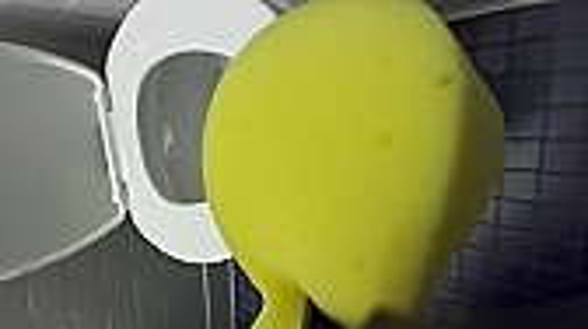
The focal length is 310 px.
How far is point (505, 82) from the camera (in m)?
0.50
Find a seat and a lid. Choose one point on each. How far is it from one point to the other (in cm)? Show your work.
Seat: pixel (169, 232), depth ≈ 47.0 cm
Lid: pixel (43, 159), depth ≈ 51.0 cm
Offset across the image ≈ 25.5 cm
Depth offset = 51.0 - 47.0 = 4.0 cm
Distance = √(offset across the image² + depth offset²) = √(25.5² + 4.0²) = 25.8 cm
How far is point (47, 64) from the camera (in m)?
0.52
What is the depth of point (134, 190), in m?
0.54
